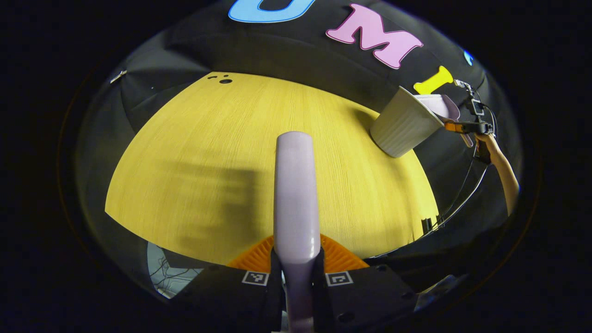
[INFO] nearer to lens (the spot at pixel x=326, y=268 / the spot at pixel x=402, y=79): the spot at pixel x=326, y=268
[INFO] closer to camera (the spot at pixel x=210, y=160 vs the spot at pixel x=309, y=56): the spot at pixel x=210, y=160
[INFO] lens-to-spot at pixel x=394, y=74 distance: 16 inches
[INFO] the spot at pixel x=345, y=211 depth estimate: 12 inches
